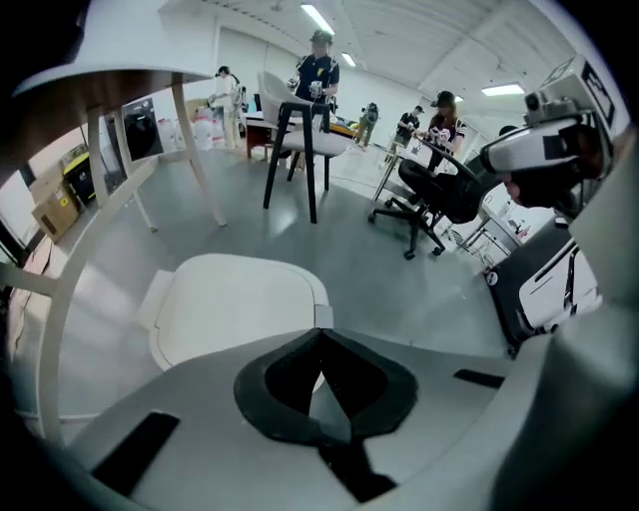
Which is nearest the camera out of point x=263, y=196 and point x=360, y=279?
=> Point x=360, y=279
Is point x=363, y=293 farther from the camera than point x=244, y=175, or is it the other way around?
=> Point x=244, y=175
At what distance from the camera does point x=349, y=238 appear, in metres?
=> About 1.002 metres
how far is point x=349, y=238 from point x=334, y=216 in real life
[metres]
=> About 0.233 metres
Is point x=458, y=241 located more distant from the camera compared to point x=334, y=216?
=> Yes
